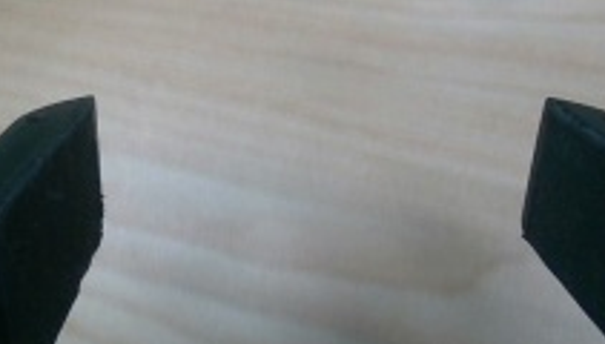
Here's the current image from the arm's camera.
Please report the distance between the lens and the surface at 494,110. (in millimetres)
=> 173 mm.
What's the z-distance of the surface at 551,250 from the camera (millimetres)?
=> 98 mm.
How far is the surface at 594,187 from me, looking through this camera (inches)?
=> 3.4 in.
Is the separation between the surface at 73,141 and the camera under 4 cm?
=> No.
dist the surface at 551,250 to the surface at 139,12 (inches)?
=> 6.0 in.
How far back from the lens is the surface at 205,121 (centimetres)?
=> 17.5 cm.
